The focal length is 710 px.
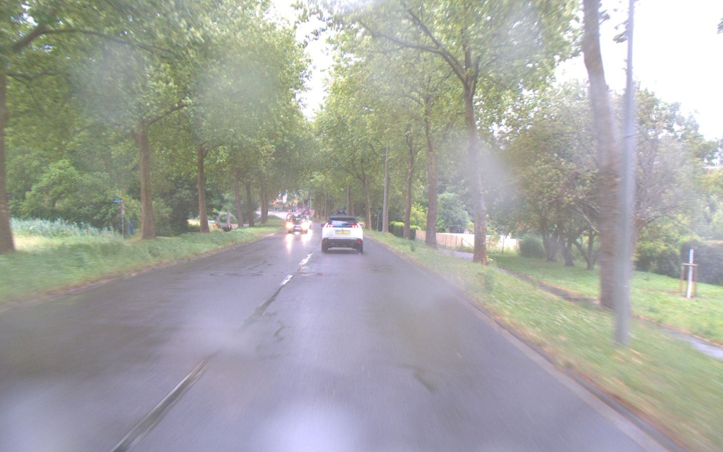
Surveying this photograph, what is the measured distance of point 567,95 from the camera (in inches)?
1718

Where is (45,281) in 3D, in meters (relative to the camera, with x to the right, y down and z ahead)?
(-5.92, 0.99, 13.48)

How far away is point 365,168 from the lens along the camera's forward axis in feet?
224

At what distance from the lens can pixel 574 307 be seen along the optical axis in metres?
12.2

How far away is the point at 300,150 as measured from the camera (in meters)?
67.9

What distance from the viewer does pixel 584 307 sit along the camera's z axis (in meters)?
12.2

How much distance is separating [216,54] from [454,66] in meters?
9.85

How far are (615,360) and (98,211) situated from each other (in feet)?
184

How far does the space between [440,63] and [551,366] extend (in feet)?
68.6

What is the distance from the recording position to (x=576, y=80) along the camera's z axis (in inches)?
1663

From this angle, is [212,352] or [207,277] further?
[207,277]

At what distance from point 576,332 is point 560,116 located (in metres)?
29.4

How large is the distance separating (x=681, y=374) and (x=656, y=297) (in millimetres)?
23089

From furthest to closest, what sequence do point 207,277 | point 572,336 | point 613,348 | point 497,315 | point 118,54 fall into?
point 118,54, point 207,277, point 497,315, point 572,336, point 613,348

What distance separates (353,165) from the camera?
260ft

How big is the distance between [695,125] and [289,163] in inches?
1505

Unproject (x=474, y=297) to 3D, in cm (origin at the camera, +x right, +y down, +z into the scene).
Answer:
(218, 132, 1369)

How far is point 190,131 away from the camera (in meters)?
43.0

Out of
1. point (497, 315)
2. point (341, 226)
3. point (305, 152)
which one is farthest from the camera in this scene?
point (305, 152)

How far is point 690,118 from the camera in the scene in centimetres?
6427

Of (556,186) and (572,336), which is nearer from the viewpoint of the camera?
(572,336)

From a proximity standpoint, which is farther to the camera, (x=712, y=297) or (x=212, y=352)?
(x=712, y=297)

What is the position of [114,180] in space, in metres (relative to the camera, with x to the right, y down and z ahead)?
(-21.32, -3.80, 61.76)
